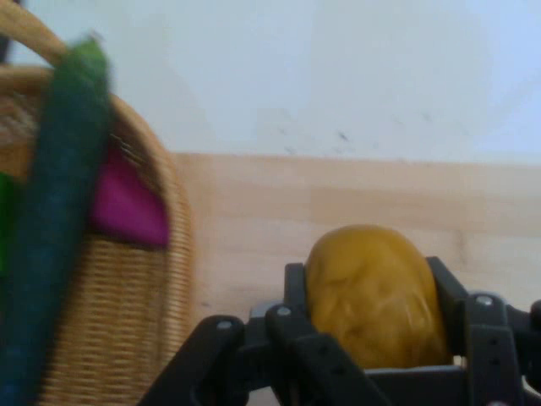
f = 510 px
- Is a lumpy yellow-brown potato in the frame? Reply YES or NO.
- YES.
